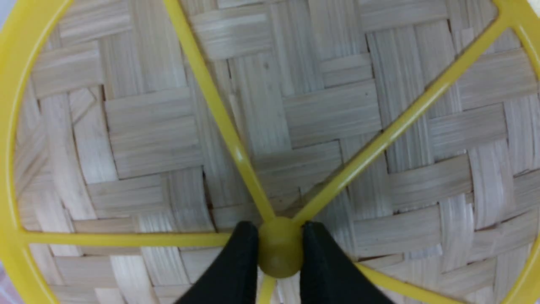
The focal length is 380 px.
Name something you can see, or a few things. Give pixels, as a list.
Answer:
- lid [358,123]

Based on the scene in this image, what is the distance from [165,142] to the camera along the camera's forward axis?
0.432ft

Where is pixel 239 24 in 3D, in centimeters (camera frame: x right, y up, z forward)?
(-1.1, 4.4, 12.8)

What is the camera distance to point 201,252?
5.29 inches

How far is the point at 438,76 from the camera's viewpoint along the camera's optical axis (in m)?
0.132

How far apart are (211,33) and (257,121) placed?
0.033m

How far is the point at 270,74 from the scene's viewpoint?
0.130m

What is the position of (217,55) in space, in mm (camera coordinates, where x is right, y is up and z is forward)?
(-18, 34, 129)

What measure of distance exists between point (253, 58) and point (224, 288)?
79 millimetres

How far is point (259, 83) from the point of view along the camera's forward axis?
13.0 centimetres

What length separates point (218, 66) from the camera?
130 millimetres

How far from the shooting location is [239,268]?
87 millimetres

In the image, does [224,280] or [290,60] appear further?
[290,60]

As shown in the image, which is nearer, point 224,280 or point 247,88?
point 224,280

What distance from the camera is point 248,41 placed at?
12.8cm

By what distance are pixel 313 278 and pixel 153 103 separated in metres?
0.080

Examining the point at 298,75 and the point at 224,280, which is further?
the point at 298,75
